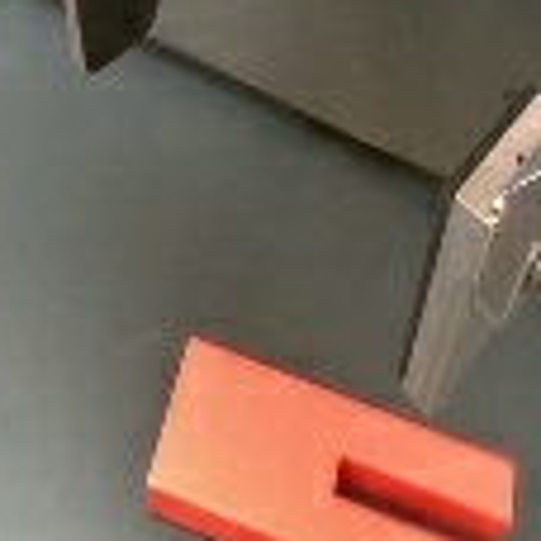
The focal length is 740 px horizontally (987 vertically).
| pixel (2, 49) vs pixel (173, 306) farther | pixel (2, 49) |
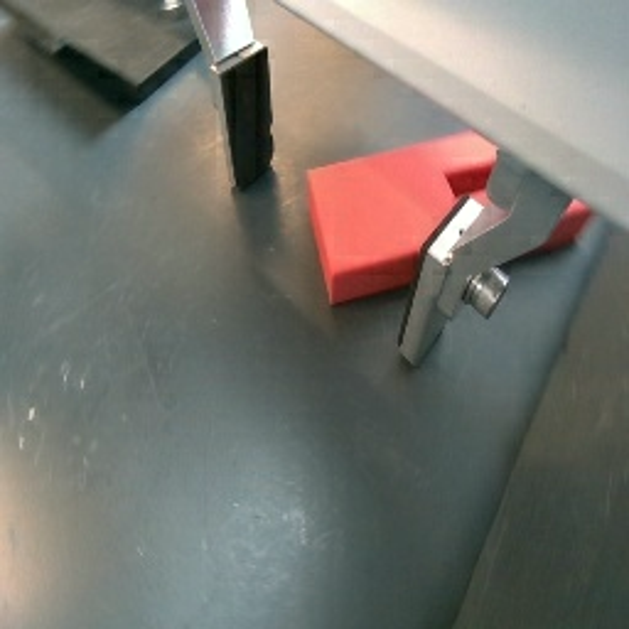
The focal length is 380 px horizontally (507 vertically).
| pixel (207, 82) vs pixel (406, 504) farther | pixel (207, 82) |
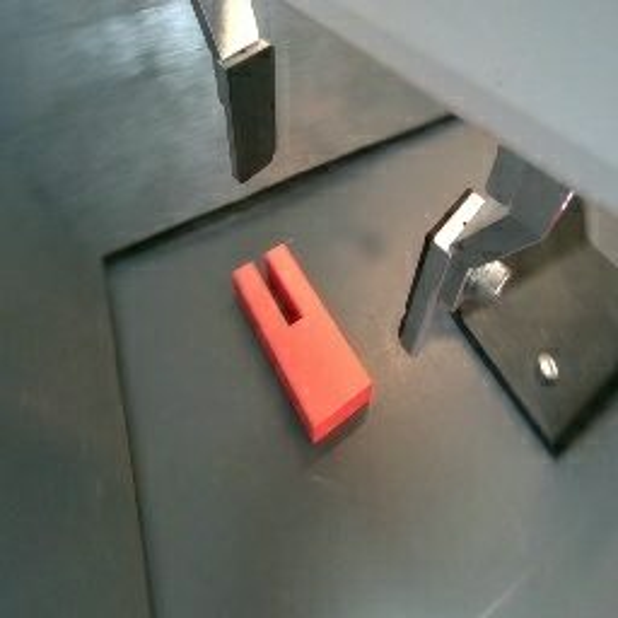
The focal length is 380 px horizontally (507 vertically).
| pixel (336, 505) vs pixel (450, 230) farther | pixel (336, 505) |
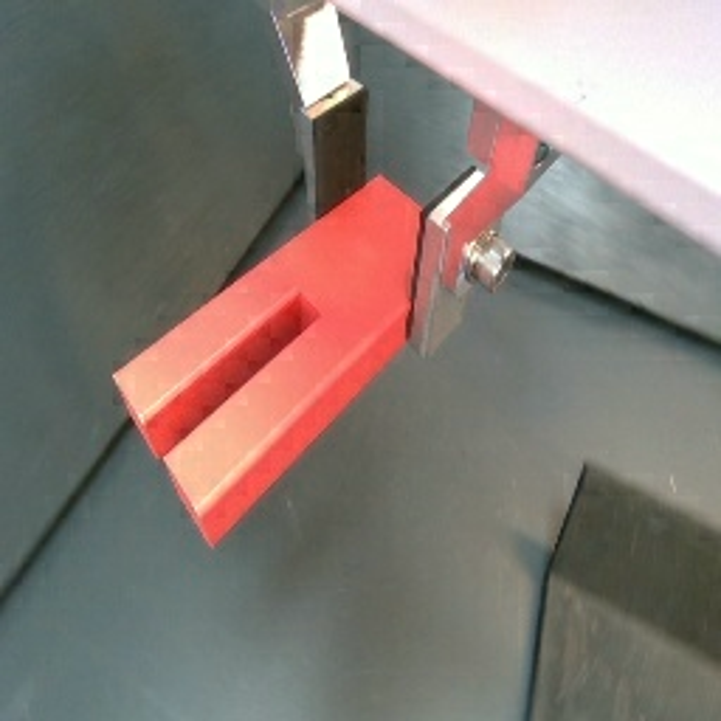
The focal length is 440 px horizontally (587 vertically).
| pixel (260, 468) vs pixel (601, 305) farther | pixel (601, 305) |
